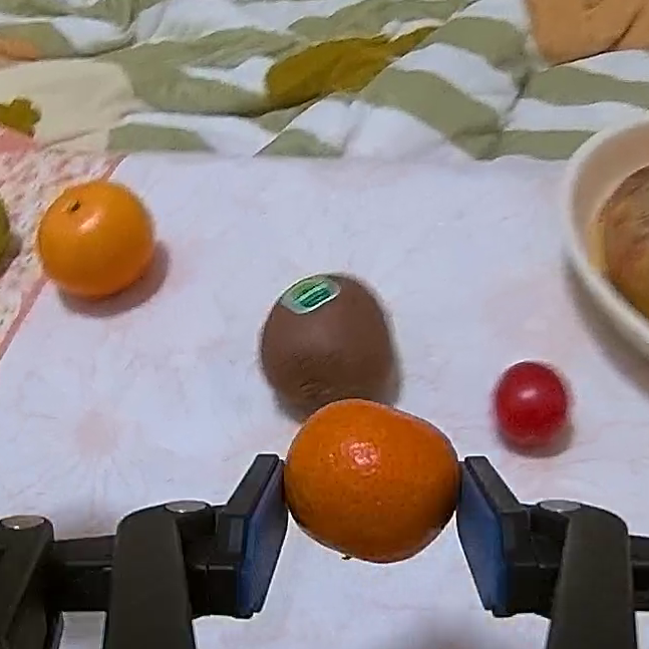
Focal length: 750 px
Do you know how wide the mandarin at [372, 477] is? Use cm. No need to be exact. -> Maybe 3 cm.
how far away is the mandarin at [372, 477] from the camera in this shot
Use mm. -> The mandarin at [372, 477] sits about 130 mm away.
